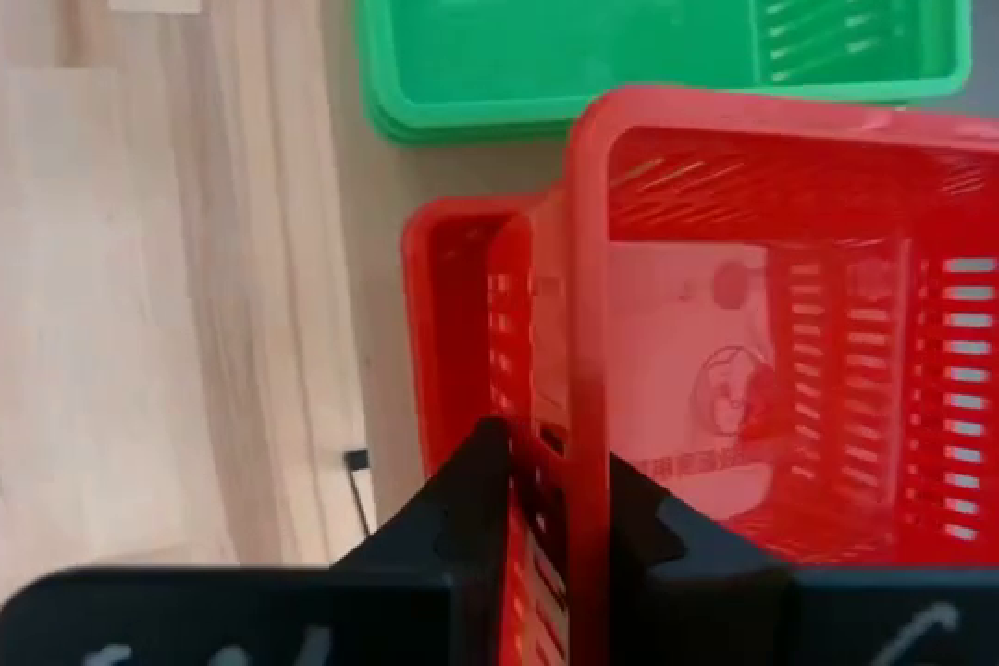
To bring the fingertips to the red basket located at 763,313, the gripper must move 7.2 centimeters right, 0.1 centimeters up and 6.9 centimeters forward.
